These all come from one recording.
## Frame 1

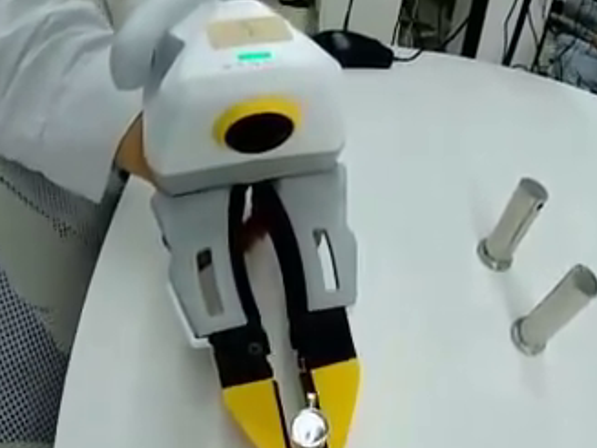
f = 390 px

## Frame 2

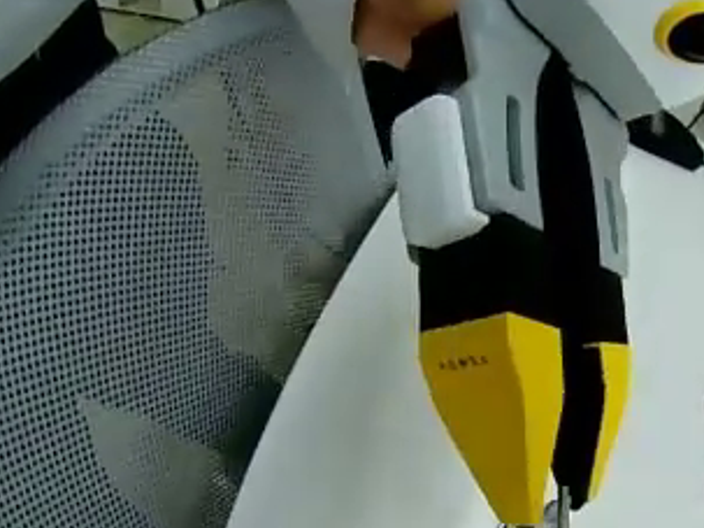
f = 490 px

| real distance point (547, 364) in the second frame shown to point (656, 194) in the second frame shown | 37.8 centimeters |
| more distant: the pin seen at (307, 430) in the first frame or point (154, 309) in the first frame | point (154, 309) in the first frame |
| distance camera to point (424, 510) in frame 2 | 22.1 centimeters |
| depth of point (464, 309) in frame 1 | 21.3 centimeters |
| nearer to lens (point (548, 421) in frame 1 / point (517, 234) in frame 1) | point (548, 421) in frame 1 |
